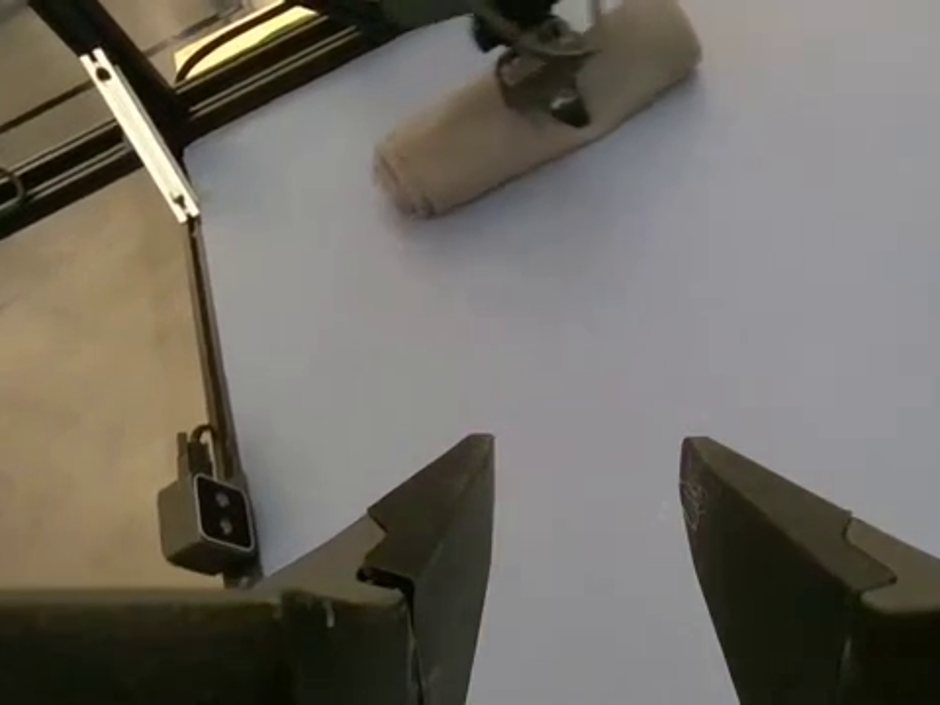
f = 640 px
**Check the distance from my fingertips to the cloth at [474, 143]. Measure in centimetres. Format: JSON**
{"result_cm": 42.4}

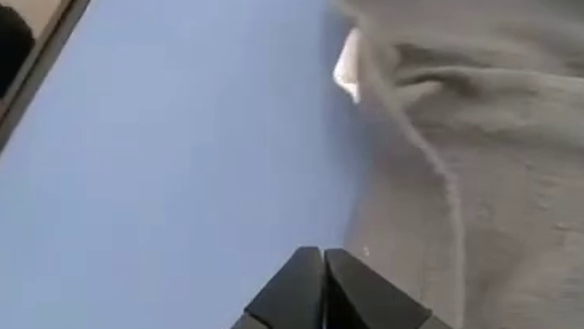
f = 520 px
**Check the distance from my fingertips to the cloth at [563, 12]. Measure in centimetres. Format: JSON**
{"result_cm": 21.7}

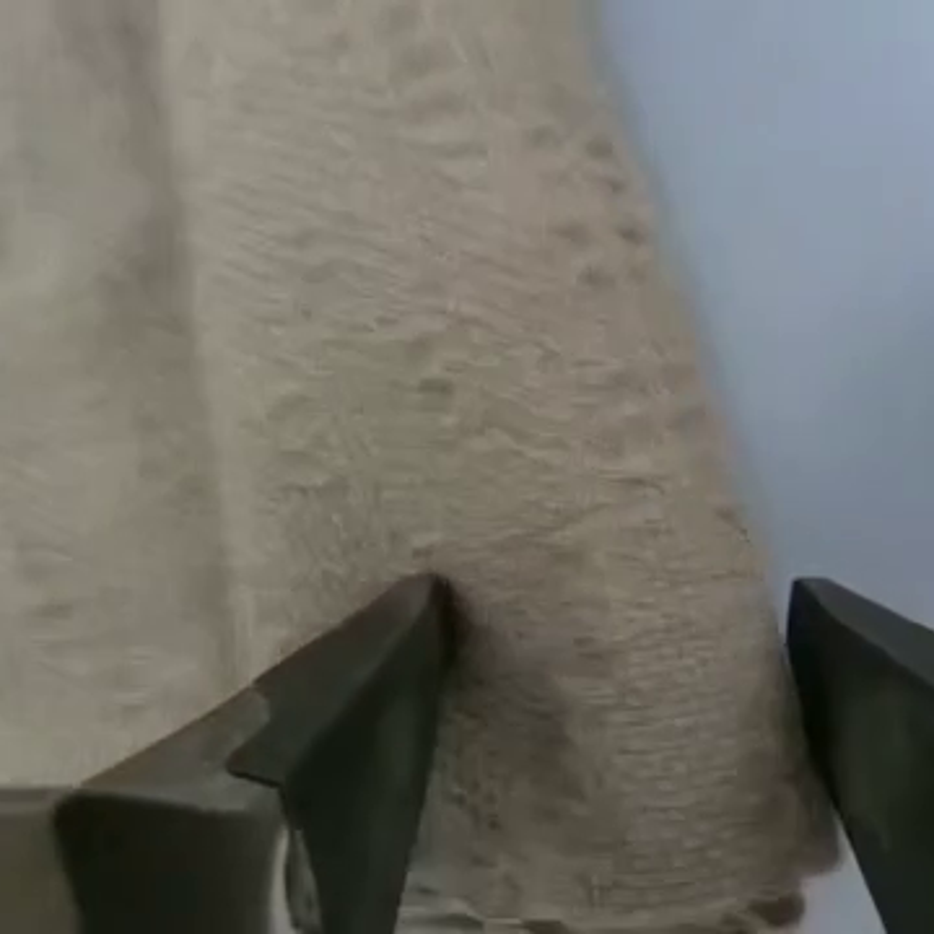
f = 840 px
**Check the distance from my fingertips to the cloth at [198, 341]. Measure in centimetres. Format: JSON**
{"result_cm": 7.3}

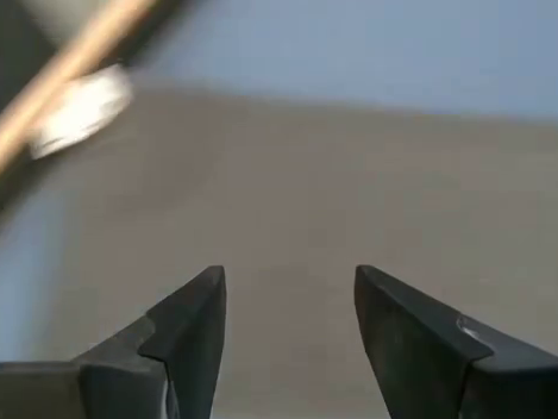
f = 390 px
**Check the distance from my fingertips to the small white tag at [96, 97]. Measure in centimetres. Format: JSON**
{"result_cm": 22.9}

